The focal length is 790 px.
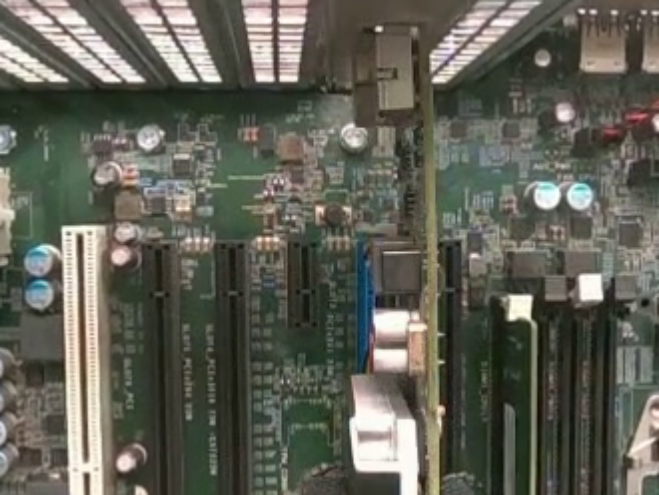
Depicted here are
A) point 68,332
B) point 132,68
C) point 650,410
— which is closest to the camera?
point 132,68

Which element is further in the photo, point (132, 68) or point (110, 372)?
point (110, 372)

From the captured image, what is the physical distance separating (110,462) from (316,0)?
0.491ft

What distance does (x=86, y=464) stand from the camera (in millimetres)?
217

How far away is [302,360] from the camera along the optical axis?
0.23m

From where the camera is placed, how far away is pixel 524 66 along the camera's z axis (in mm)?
232

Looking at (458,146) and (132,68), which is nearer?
(132,68)

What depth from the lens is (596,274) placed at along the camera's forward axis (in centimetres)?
23.3

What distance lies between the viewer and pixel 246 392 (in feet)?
0.75

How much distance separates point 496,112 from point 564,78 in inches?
0.88

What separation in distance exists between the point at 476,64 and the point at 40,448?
0.16 metres

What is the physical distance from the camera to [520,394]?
21.2 centimetres

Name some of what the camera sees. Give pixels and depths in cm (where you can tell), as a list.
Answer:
- motherboard [264,204]: 23.0 cm
- gpu [386,434]

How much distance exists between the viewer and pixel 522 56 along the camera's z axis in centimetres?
23.1

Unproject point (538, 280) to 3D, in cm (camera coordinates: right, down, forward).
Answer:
(6.2, 1.0, 23.2)

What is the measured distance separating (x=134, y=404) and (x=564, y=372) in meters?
0.13

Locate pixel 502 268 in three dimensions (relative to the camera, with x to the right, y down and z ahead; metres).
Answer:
(0.052, 0.006, 0.234)

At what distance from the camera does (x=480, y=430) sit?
234 mm
